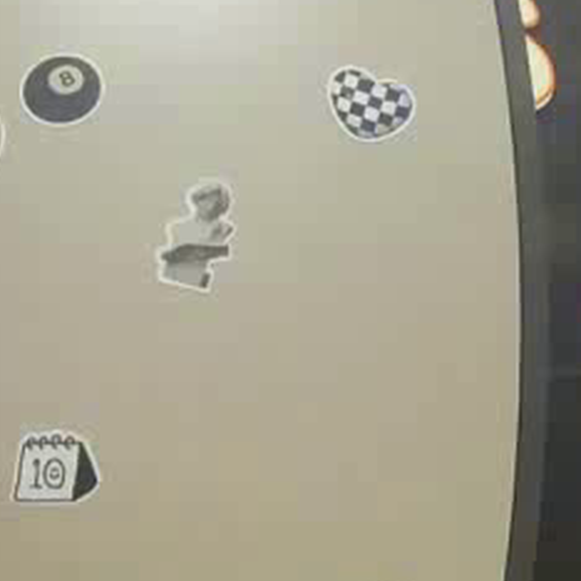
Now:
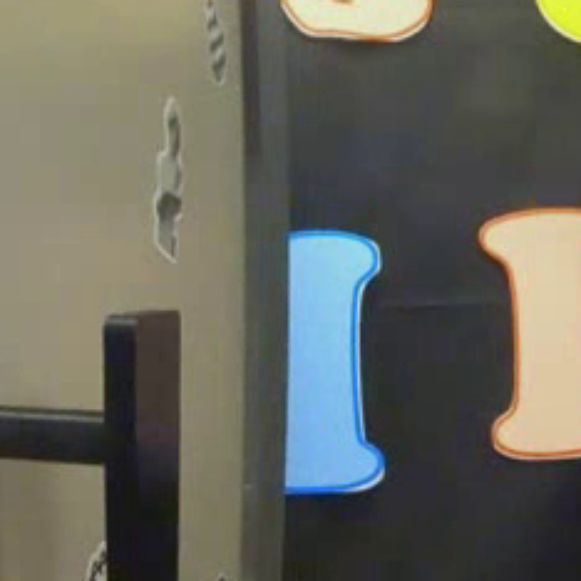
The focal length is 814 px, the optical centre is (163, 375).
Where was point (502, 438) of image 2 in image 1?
out of view
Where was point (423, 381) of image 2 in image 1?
[556, 449]
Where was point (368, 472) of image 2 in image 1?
hidden
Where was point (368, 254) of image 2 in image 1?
hidden
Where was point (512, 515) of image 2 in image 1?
out of view
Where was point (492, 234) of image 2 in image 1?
out of view
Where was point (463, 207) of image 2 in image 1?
out of view
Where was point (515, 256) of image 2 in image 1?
out of view
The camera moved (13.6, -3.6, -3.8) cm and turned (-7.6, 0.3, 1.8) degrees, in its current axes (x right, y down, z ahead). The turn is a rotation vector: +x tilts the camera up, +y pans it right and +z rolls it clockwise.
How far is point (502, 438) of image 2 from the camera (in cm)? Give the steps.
Match in image 1: out of view, so can't triangulate
Depth ≈ 82.4 cm
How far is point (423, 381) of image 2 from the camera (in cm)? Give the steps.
Match in image 1: (556, 449)
Lens distortion: too large to triangulate
Depth ≈ 82.8 cm
